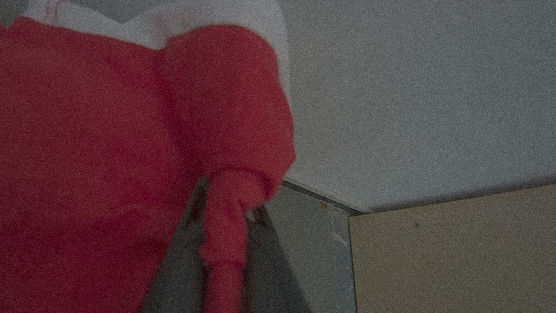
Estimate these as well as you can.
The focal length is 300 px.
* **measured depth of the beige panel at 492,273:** 27.1 inches
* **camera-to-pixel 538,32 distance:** 14.0 inches
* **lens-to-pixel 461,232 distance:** 29.8 inches
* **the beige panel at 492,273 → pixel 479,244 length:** 2.6 inches
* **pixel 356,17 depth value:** 13.9 inches
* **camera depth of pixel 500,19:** 13.6 inches
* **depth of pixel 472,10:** 13.3 inches
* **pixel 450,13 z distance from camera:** 13.5 inches
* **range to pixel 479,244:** 28.7 inches
